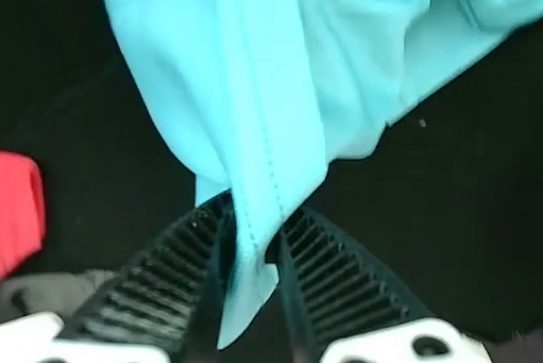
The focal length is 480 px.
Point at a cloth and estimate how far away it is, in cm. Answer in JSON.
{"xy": [6, 216], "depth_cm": 22.4}
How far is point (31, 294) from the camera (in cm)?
24.1
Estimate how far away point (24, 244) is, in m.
0.229
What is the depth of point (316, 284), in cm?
9.6
